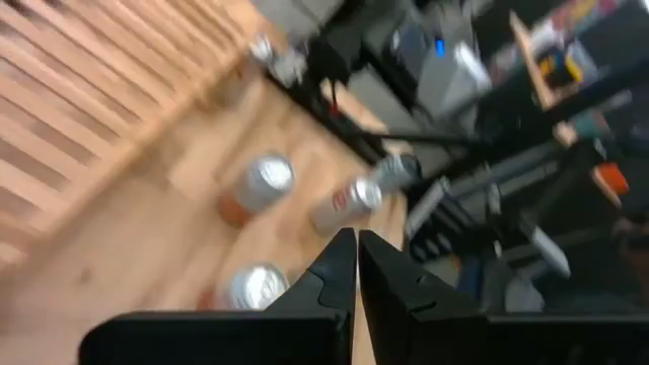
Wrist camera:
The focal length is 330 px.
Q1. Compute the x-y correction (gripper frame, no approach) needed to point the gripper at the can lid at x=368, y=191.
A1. Go 53 mm right and 130 mm down.

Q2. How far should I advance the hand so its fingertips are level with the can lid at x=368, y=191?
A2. It's 389 mm.

